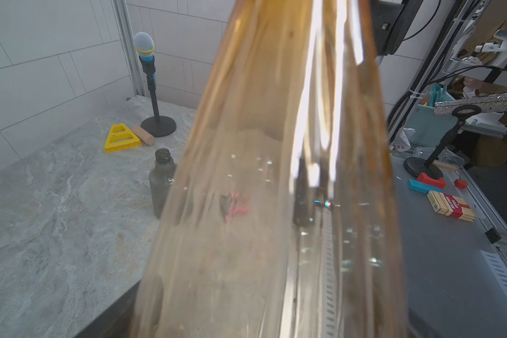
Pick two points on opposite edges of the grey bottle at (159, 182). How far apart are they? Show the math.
True size: about 12.7 cm
Edges: (153, 206), (169, 150)
Size in the image = sqrt((169 - 153)^2 + (206 - 150)^2) = 58 px
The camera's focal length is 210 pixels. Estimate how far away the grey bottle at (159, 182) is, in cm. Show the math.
Depth = focal length * true size / size in the image = 210 * 12.7 / 58 = 46.0 cm
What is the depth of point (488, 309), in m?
0.401
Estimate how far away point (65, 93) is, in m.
0.644
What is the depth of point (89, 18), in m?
0.657
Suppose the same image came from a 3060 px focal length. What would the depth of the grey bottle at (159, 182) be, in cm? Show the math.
Depth = focal length * true size / size in the image = 3060 * 12.7 / 58 = 670.0 cm
